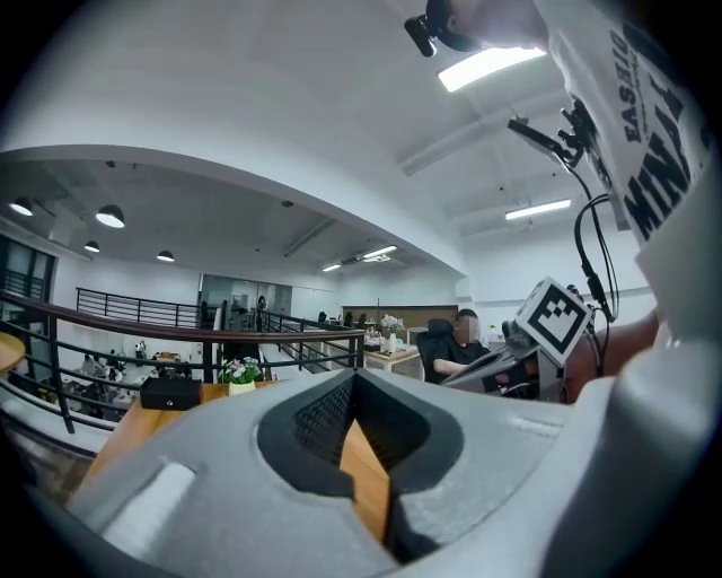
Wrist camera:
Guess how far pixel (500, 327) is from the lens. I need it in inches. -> Seen from the camera, pixel (500, 327) lies at a depth of 136.2 inches.
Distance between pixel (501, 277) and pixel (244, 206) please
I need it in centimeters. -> Measured point to point, pixel (501, 277) and pixel (244, 206) are 662.8 centimeters apart.
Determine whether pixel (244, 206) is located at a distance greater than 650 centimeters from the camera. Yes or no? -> No.
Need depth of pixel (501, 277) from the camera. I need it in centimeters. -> The distance from the camera to pixel (501, 277) is 352.9 centimeters.
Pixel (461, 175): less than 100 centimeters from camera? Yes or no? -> No.
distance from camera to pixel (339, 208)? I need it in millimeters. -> Looking through the camera, pixel (339, 208) is about 1561 millimeters away.
